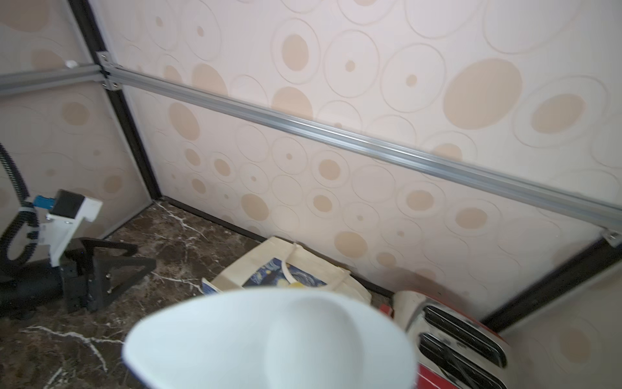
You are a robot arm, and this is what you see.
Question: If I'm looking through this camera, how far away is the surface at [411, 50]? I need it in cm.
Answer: about 36.2 cm

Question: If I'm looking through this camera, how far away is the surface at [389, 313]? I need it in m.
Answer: about 0.476 m

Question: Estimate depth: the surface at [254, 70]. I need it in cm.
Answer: about 47.6 cm

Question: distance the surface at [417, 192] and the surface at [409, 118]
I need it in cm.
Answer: about 16.6 cm

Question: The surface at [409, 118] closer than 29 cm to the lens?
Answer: no

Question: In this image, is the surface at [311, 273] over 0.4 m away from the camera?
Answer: yes

